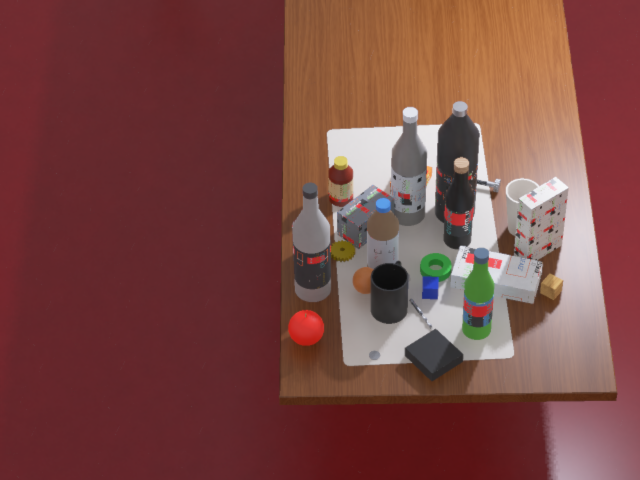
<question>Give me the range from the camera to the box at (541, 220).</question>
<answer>Roughly 3.97 metres from the viewpoint.</answer>
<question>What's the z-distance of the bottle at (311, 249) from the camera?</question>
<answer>Its depth is about 3.87 metres.</answer>
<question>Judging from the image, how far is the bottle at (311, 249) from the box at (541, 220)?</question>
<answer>Close to 0.49 metres.</answer>
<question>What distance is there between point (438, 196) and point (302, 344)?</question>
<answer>Best guess: 0.47 metres.</answer>
